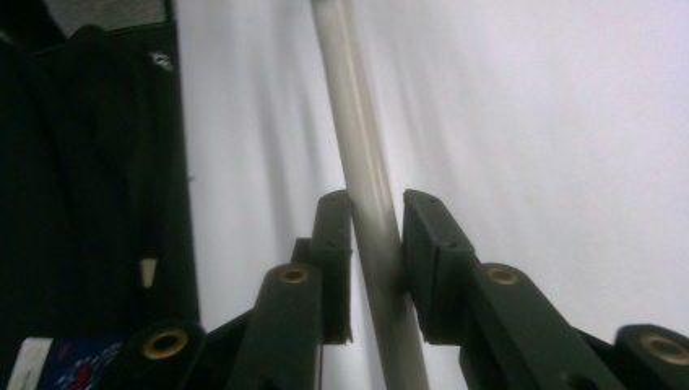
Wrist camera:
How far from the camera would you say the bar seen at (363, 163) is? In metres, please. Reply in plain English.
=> The bar seen at (363, 163) has a depth from the camera of 0.10 metres.
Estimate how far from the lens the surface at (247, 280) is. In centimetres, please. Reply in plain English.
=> From where the picture was taken, the surface at (247, 280) is about 19 centimetres away.
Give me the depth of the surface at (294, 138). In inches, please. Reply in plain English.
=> Measured from the camera, the surface at (294, 138) is 9 inches away.
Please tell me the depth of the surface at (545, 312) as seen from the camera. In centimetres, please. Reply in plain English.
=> From where the picture was taken, the surface at (545, 312) is about 6 centimetres away.
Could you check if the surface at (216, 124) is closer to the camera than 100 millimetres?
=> Nope
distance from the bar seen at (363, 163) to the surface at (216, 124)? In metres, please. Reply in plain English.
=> The distance of the bar seen at (363, 163) from the surface at (216, 124) is about 0.15 metres.
